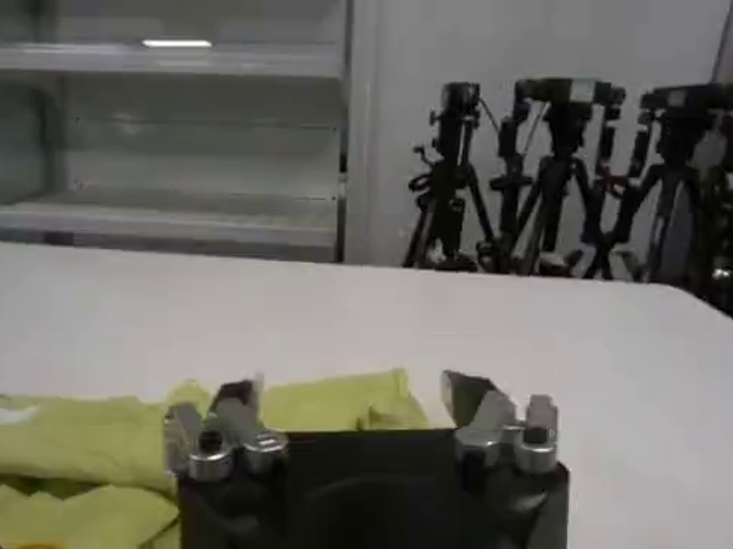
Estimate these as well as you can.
Operator: How far away does the point at (36, 413) sit from the point where this was shot? (Unit: millimetres) Number only.
Robot: 285
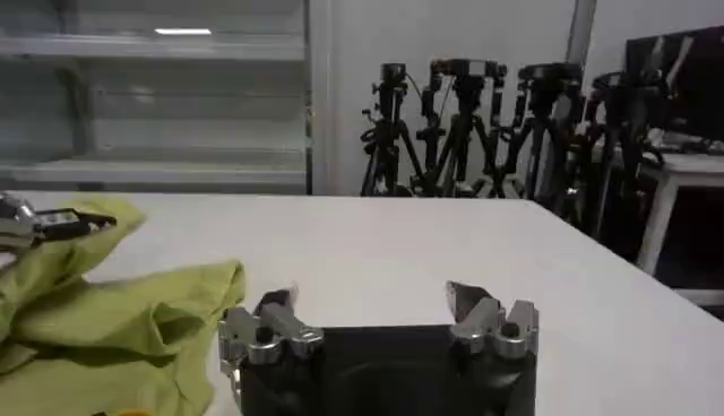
Operator: How far away does the point at (201, 114) sit from the point where this was shot? (Unit: millimetres) Number only.
Robot: 1453
